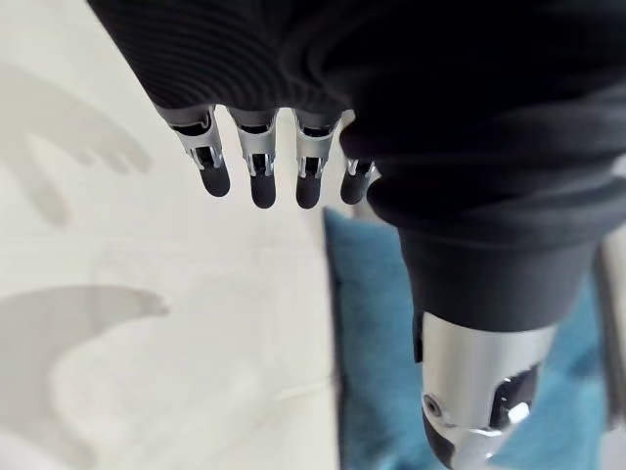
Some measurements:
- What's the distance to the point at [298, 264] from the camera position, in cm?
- roughly 38.5 centimetres
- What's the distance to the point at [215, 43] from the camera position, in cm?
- roughly 6.2 centimetres
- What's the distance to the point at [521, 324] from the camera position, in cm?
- roughly 5.6 centimetres
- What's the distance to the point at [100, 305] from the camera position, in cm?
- roughly 19.5 centimetres
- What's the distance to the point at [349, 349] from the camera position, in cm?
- roughly 43.2 centimetres
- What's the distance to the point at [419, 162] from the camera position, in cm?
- roughly 5.6 centimetres
